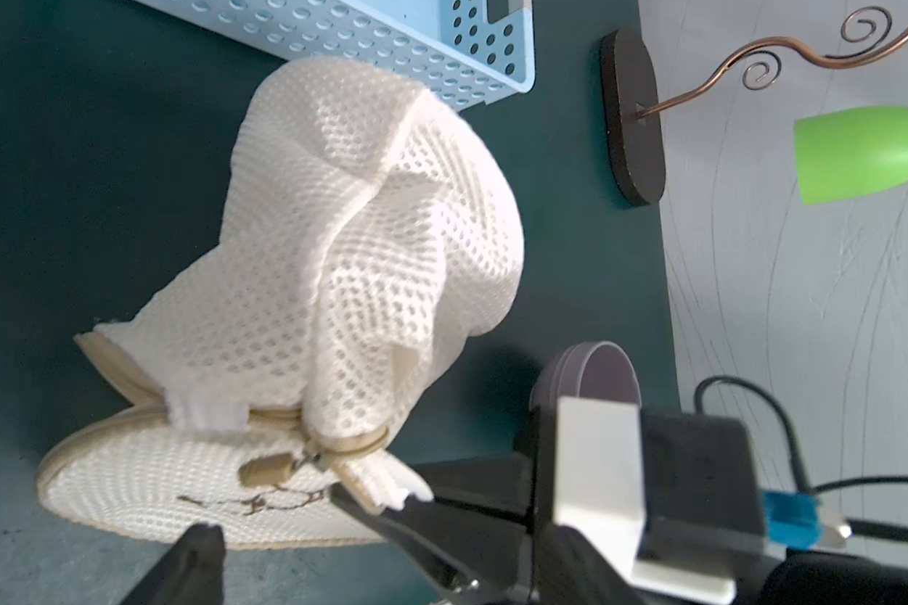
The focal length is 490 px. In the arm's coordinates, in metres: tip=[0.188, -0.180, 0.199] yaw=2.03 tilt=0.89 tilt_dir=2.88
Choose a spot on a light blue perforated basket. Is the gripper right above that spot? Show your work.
Light blue perforated basket: at (431, 15)
Spot straight below the gripper: (226, 480)
Error right in the image ≈ 0.204 m
Error up in the image ≈ 0.302 m
Image right, in the arm's axes = (cos(yaw), sin(yaw)) = (cos(2.03), sin(2.03)) = (-0.443, 0.896)
Image up, in the arm's axes = (-sin(yaw), cos(yaw)) = (-0.896, -0.443)
Move = error right · image right + error up · image up = 0.204 · (-0.443, 0.896) + 0.302 · (-0.896, -0.443) = (-0.361, 0.049) m
Goal = tip + move = (0.188, -0.180) + (-0.361, 0.049) = (-0.173, -0.131) m
Length of the move = √((-0.361)² + 0.049²) = 0.364 m
Lined up (within 0.02 m)? 0.364 ≥ 0.02, so no
